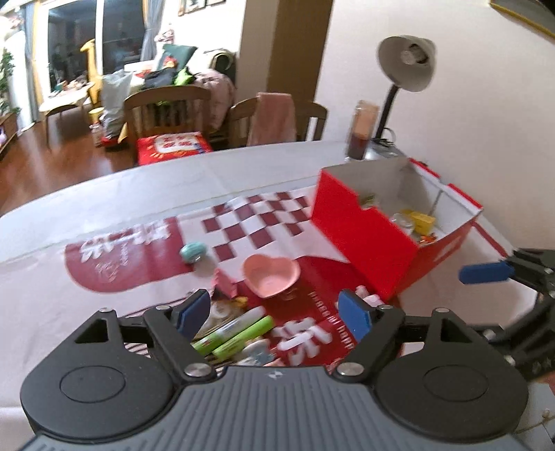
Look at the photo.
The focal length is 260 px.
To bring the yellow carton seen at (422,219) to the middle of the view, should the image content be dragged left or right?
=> left
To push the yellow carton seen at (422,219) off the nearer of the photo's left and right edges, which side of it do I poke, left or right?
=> left
